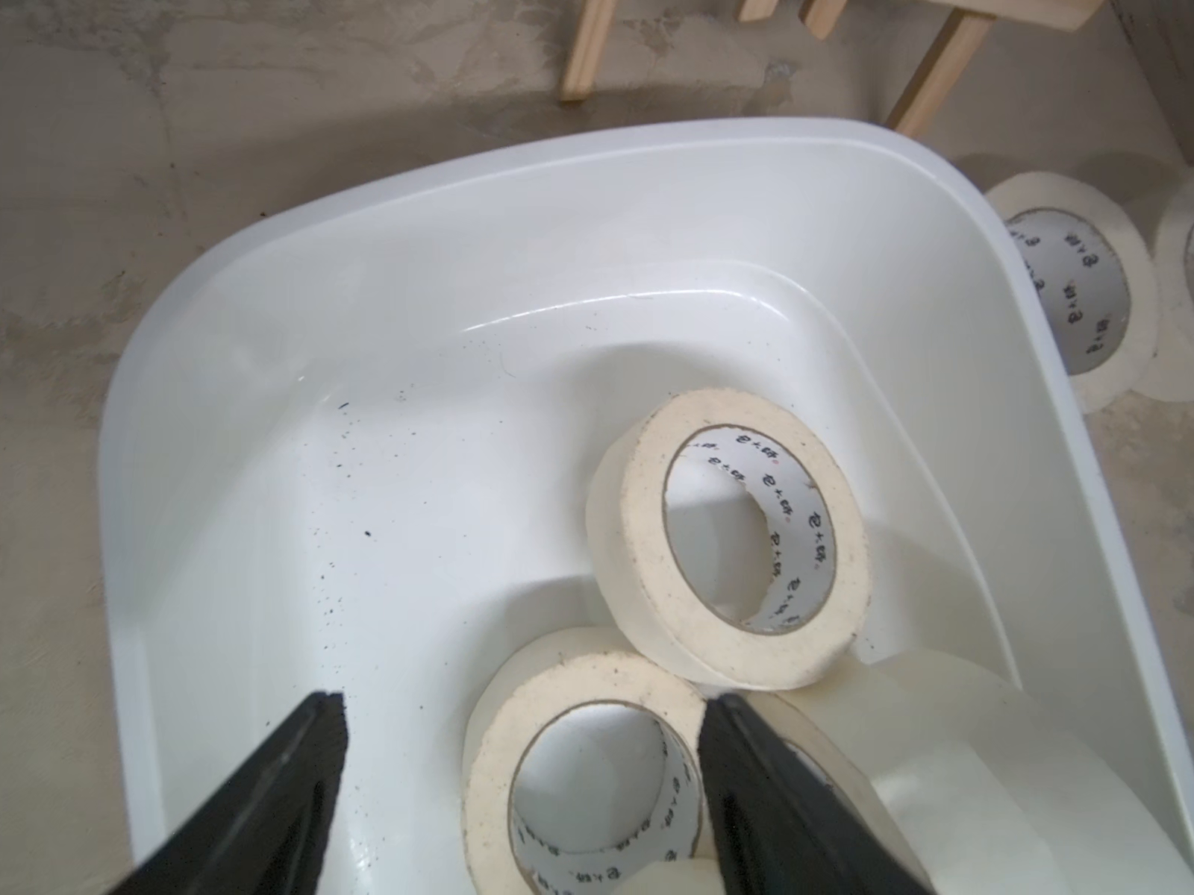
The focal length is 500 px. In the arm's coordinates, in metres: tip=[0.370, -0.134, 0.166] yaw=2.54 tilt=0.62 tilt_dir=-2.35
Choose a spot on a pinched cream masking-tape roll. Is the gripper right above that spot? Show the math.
Pinched cream masking-tape roll: pixel (1081, 247)
Spot straight below the gripper: (493, 595)
Gap right in the picture ≈ 0.302 m
Gap up in the picture ≈ 0.162 m
Picture right, in the arm's axes = (cos(yaw), sin(yaw)) = (cos(2.54), sin(2.54)) = (-0.824, 0.566)
Picture up, in the arm's axes = (-sin(yaw), cos(yaw)) = (-0.566, -0.824)
Move = gap right × picture right + gap up × picture up = 0.302 × (-0.824, 0.566) + 0.162 × (-0.566, -0.824) = (-0.341, 0.037) m
New position = tip + move = (0.370, -0.134) + (-0.341, 0.037) = (0.029, -0.097) m
Length of the move = √((-0.341)² + 0.037²) = 0.343 m
Lined up (within 0.02 m)? 0.343 ≥ 0.02, so no
